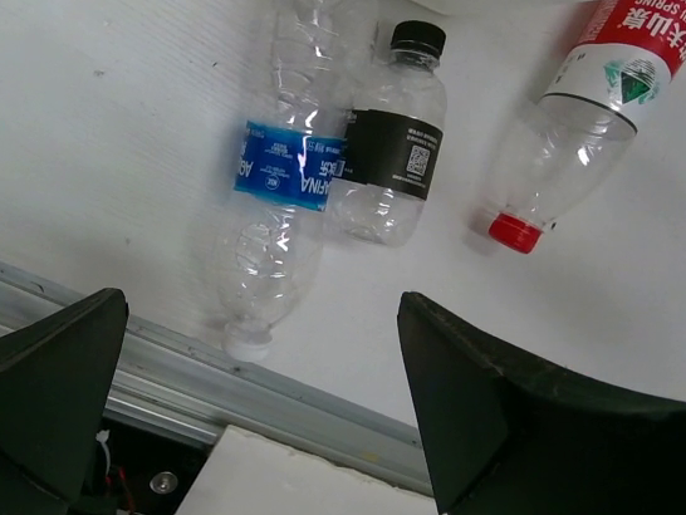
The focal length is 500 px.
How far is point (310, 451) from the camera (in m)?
0.41
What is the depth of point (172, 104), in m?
0.30
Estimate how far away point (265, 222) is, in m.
0.30
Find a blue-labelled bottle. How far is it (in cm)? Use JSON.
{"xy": [287, 166], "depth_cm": 27.2}
